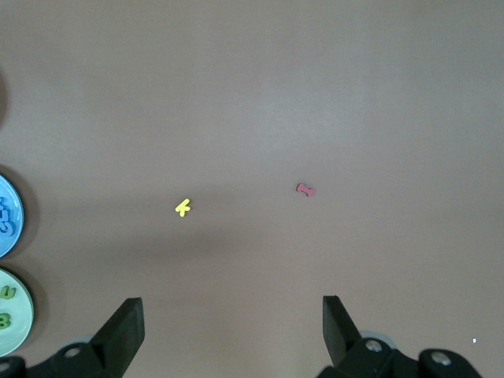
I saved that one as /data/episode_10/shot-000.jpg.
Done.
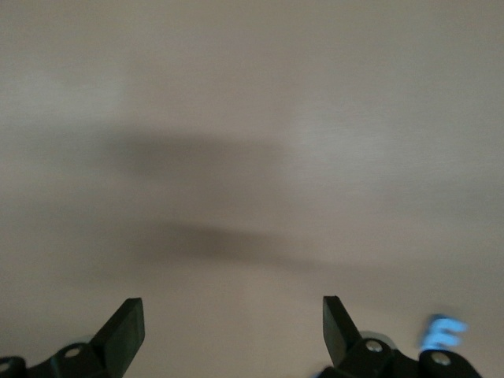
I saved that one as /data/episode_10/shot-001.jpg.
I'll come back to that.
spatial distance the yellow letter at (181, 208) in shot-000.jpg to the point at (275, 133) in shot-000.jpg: 235 mm
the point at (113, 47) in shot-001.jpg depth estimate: 244 mm
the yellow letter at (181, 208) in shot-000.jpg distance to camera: 606 mm
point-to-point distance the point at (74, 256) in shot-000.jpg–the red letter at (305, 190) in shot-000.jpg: 490 mm
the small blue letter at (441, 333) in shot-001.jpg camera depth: 267 mm
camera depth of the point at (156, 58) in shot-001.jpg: 245 mm
